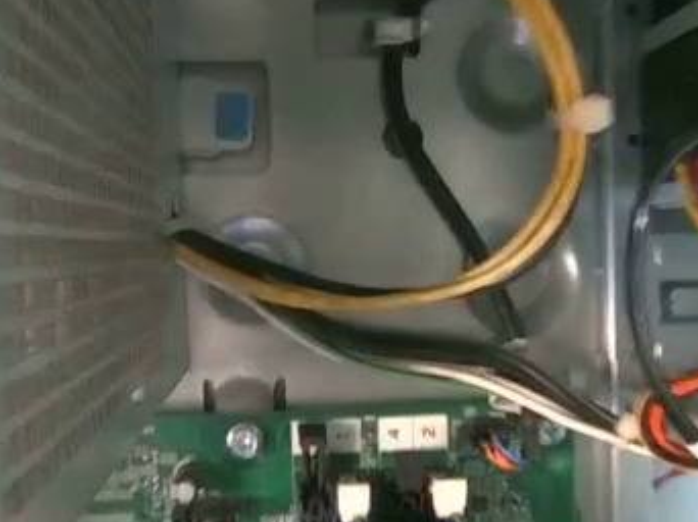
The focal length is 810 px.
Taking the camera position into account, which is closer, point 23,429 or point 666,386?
point 23,429

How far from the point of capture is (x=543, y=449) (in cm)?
19.5

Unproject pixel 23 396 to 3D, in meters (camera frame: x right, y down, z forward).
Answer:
(-0.029, 0.012, 0.070)

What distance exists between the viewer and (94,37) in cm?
10.7

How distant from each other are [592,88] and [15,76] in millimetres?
161

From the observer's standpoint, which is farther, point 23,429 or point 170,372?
point 170,372

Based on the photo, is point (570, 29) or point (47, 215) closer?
point (47, 215)

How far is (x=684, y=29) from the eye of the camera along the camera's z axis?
0.18m

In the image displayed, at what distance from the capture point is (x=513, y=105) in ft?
0.67

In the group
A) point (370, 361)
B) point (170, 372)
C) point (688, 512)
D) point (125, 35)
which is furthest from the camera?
point (688, 512)

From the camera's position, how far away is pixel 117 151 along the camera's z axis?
119mm

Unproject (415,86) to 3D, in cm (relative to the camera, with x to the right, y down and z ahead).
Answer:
(1.6, -4.3, 20.1)

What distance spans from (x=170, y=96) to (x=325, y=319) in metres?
0.06

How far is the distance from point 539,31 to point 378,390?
103mm

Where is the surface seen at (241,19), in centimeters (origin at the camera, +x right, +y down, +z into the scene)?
(-2.6, -5.8, 19.7)

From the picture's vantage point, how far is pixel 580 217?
0.672 ft

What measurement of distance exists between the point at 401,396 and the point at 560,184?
81mm

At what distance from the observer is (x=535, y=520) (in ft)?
0.64

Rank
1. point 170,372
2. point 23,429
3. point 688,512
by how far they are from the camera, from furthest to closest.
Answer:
point 688,512 > point 170,372 > point 23,429

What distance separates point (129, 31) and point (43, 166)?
6.1 cm

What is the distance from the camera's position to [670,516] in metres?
0.21

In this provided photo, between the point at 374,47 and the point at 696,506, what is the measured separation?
145 millimetres

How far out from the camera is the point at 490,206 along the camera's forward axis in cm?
20.3
